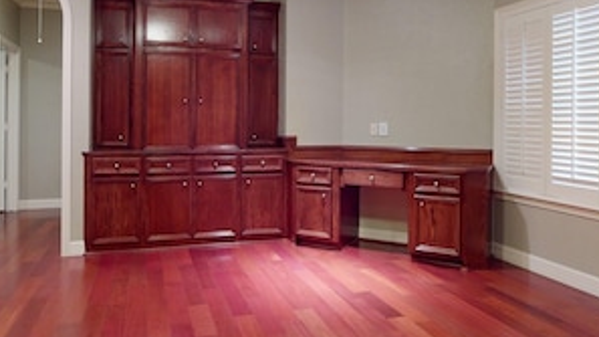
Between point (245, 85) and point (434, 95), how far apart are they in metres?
1.79

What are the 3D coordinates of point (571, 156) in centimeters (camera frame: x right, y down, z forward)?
(190, -11, 356)

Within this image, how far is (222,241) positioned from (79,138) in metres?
1.60

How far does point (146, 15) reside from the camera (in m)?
4.34

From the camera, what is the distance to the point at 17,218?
5.72m

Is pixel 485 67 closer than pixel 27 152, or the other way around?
pixel 485 67

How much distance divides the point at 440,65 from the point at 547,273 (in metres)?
1.90

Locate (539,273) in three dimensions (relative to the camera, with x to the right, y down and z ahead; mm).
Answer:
(1784, 761, 3878)

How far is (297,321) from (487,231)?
1.95 m

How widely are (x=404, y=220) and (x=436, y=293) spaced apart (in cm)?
140

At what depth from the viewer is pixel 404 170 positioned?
421 centimetres

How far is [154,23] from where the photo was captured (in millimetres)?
4379

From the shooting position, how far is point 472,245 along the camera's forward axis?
402 cm

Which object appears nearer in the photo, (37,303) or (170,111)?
(37,303)

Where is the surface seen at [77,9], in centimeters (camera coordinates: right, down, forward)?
(-190, -137, 395)

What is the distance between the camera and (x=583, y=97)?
3441mm

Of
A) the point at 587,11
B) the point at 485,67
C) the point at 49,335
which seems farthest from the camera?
the point at 485,67

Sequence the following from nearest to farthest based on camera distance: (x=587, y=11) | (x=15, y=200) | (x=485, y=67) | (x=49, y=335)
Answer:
(x=49, y=335)
(x=587, y=11)
(x=485, y=67)
(x=15, y=200)

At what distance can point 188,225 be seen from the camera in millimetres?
4544

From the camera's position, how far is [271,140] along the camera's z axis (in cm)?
497

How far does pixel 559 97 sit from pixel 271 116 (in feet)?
8.35

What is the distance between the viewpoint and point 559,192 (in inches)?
145

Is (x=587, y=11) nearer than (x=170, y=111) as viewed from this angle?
Yes
